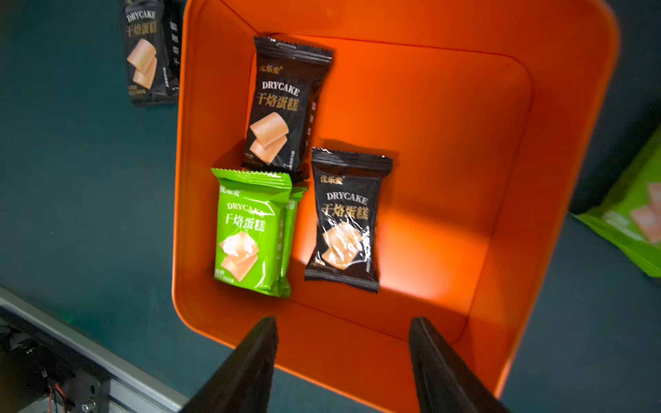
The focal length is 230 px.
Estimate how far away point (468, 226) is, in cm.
15.3
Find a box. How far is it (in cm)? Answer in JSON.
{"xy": [557, 179], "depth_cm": 9.8}
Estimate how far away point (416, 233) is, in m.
0.16
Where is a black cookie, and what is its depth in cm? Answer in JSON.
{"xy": [345, 218], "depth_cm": 15.6}
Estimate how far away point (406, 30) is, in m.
0.13
